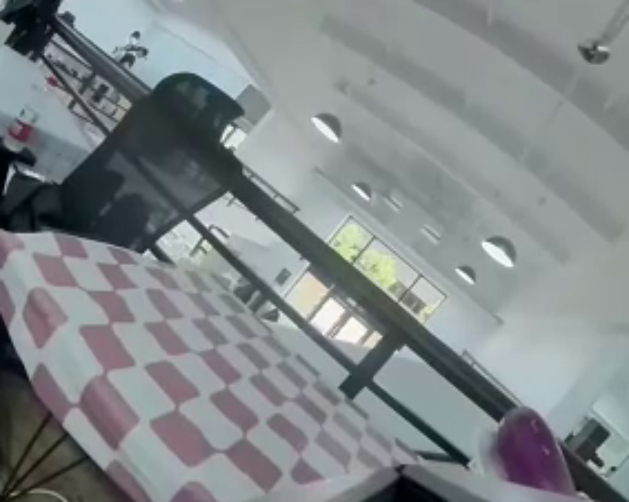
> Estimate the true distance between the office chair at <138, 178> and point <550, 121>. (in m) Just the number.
3.857
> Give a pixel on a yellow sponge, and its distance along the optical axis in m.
Not in frame.
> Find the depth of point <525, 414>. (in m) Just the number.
0.214
